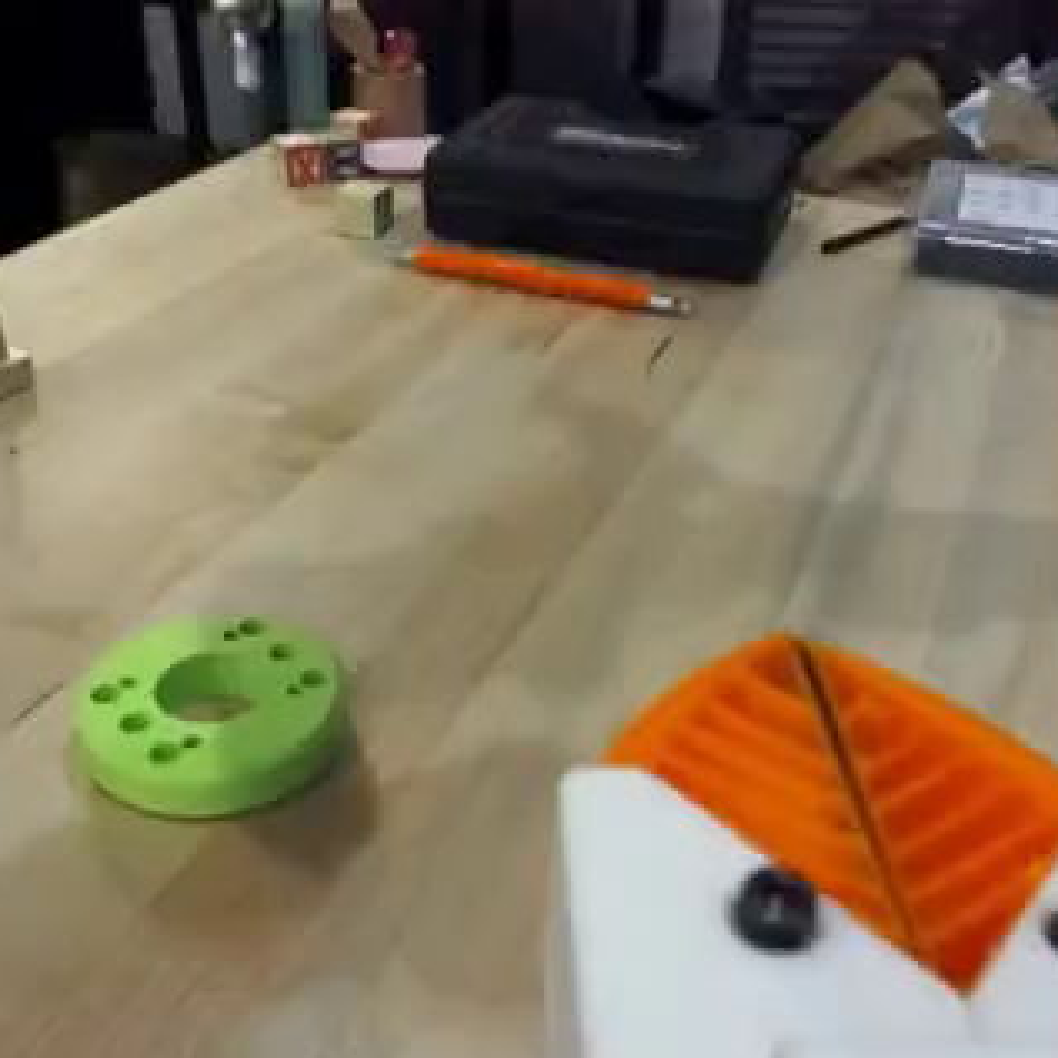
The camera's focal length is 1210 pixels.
### For a 6 centimeters opening, is the green disc at 208,732 narrow enough?
No.

### What distance is the green disc at 208,732 from the camera at?
About 38.9 centimeters.

### How far do you reckon the black case at 662,198 is from the green disc at 208,732?
About 51.1 centimeters.

